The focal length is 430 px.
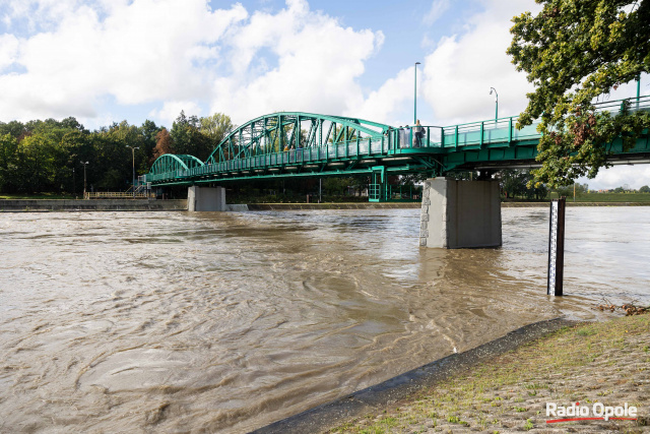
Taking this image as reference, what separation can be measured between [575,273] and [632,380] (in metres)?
13.4

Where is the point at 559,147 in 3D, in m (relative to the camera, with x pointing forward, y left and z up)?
(12.55, -6.83, 2.02)

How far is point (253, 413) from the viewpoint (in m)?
5.54

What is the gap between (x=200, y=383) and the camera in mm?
6441

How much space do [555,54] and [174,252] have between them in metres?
19.1

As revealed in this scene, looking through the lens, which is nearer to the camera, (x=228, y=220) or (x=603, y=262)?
(x=603, y=262)

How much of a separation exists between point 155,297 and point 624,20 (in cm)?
1395

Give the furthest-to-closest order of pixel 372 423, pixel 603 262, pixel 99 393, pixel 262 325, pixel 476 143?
pixel 476 143, pixel 603 262, pixel 262 325, pixel 99 393, pixel 372 423

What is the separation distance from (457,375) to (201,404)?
12.0 ft

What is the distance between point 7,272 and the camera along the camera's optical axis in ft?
52.9

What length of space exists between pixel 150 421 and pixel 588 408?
482cm

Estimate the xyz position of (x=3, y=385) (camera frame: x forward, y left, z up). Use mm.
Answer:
(6277, 4690, -2460)

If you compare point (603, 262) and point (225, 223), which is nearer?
point (603, 262)

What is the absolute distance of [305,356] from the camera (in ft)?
25.0

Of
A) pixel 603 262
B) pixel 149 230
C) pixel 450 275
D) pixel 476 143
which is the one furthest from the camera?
pixel 149 230

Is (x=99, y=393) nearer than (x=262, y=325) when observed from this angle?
Yes

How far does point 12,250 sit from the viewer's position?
2291cm

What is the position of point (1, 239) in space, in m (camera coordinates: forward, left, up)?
(28.75, 21.62, -1.49)

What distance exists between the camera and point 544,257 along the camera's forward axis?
21375mm

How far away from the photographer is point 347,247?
25.6m

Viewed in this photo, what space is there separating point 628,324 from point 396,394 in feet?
15.4

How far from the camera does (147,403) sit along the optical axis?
5.79 meters

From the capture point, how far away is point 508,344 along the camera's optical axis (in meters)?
7.86
